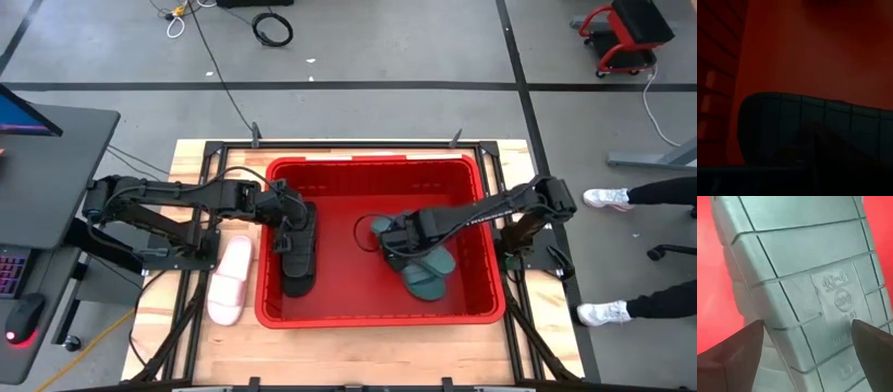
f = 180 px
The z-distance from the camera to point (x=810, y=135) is 3 inches.
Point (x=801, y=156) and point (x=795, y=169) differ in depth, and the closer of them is point (x=795, y=169).
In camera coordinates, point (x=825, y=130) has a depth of 4 inches.
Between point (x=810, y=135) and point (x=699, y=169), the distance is 2 inches.
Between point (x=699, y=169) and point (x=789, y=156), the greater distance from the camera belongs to point (x=789, y=156).
